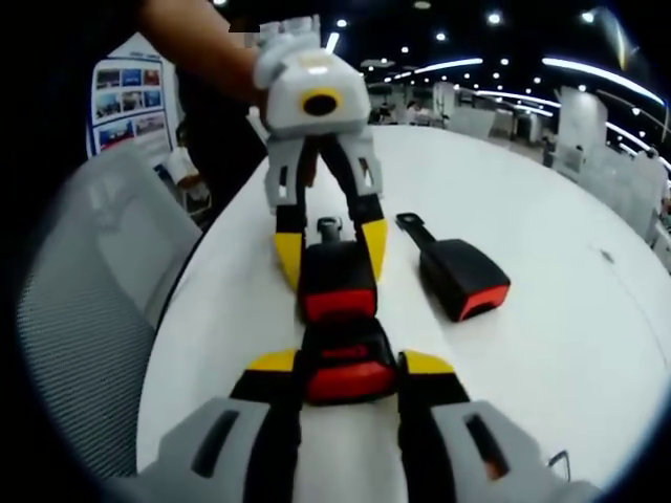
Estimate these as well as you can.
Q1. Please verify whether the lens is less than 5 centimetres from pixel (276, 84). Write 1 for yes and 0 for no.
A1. 0

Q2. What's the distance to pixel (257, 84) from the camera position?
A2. Its depth is about 11.4 centimetres.

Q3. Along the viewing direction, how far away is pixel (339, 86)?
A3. 10.8 centimetres from the camera.

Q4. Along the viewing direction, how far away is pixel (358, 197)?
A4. Close to 17.0 centimetres.

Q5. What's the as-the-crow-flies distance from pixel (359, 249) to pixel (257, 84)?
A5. That's roughly 15.3 centimetres.

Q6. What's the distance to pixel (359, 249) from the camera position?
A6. That's 17.6 centimetres.

